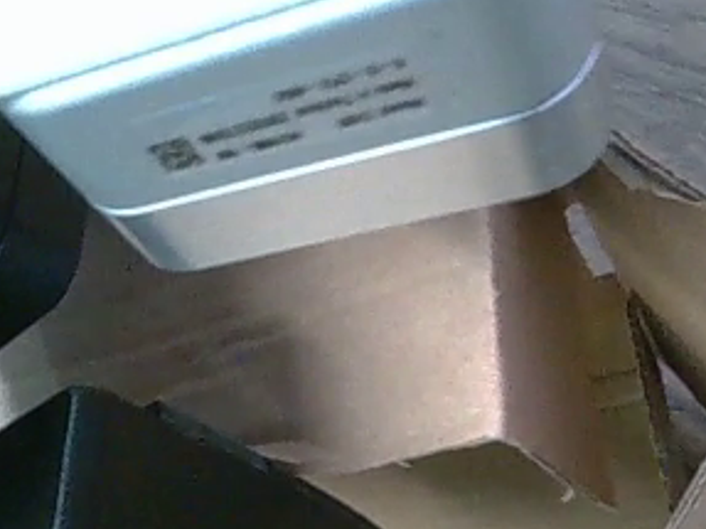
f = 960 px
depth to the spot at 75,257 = 102 millimetres
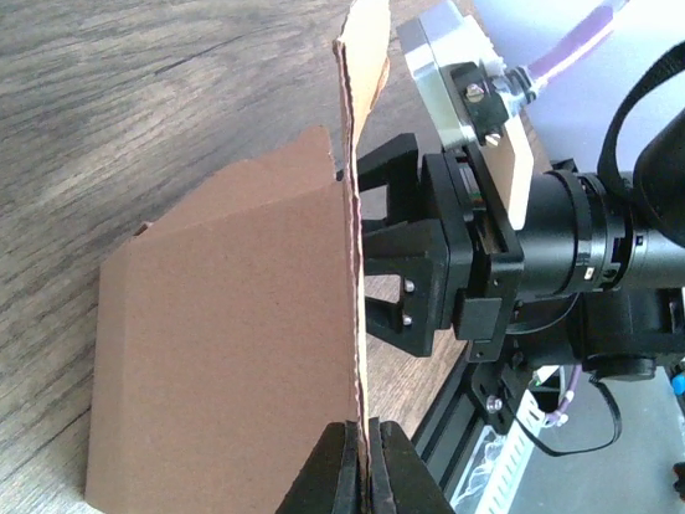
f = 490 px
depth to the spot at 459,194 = 201 millimetres
